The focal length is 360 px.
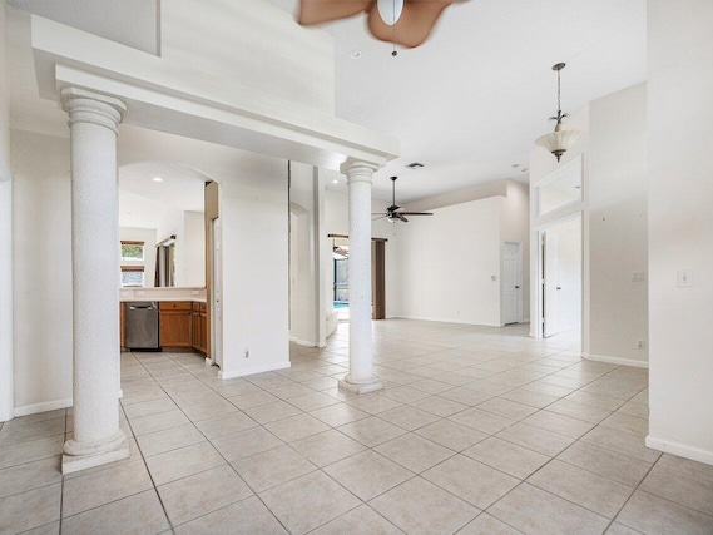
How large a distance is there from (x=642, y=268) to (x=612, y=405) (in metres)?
2.33

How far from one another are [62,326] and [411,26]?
3938 millimetres

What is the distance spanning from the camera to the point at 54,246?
3313 mm

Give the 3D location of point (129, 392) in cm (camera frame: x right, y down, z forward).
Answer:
(-248, 137, 383)

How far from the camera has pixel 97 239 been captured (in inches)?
91.9

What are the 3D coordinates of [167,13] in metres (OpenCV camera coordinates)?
(-1.44, -1.93, 2.68)

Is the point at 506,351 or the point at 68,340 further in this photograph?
the point at 506,351

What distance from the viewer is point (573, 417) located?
3238 millimetres

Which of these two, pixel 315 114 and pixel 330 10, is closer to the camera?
pixel 330 10

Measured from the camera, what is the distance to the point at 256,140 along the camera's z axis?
319cm

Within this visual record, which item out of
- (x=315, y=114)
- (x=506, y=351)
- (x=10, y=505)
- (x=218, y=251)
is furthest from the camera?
(x=506, y=351)

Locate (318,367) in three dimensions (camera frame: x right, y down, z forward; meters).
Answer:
(-0.53, 1.39, 4.98)

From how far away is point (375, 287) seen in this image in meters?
10.8

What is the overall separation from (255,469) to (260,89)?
3041 millimetres

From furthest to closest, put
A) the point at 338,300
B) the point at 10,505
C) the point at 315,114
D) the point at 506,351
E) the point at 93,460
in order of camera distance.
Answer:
the point at 338,300, the point at 506,351, the point at 315,114, the point at 93,460, the point at 10,505

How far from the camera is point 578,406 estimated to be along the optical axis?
3.52 meters

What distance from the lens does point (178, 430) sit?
2.89 meters

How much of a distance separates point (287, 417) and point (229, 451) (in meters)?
0.69

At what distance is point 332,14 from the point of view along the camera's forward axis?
209 cm

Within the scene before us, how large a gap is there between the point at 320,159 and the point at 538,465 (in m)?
3.19

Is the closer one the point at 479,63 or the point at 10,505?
the point at 10,505

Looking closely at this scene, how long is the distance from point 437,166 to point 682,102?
18.0 feet

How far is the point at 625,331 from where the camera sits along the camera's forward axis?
5095mm
